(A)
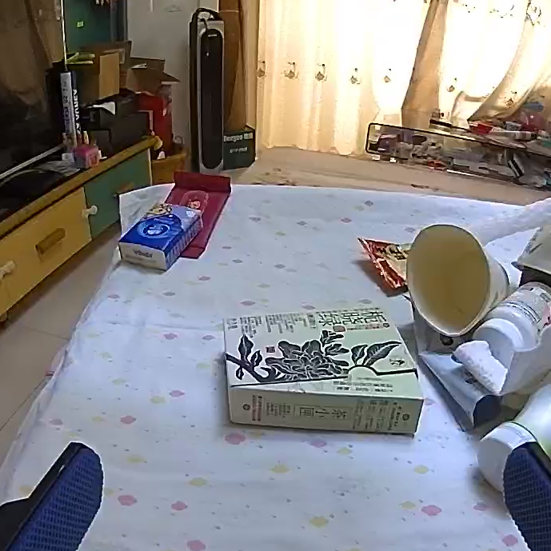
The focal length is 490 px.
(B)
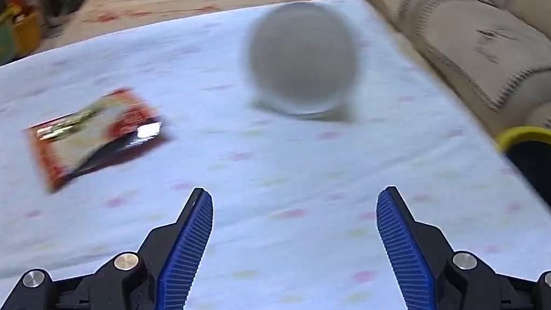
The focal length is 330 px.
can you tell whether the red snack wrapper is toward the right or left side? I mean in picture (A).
right

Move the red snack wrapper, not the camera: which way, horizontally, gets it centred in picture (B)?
right

